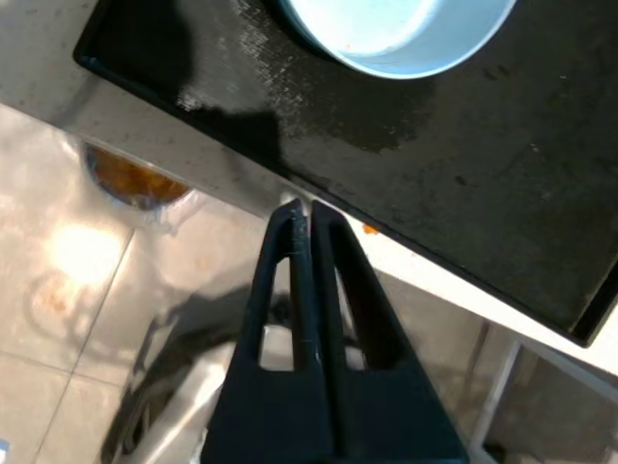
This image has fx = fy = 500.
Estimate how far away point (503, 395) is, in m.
1.39
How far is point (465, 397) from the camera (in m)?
1.44
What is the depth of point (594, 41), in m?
0.30
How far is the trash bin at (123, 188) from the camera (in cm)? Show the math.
Physical size ≈ 17.3 cm
Edges: (88, 172), (187, 218)
Apparent size = √((187 − 88)² + (218 − 172)²) = 109 px
Distance from the camera = focal length × physical size / apparent size = 500 × 17.3 / 109 = 79.4 cm
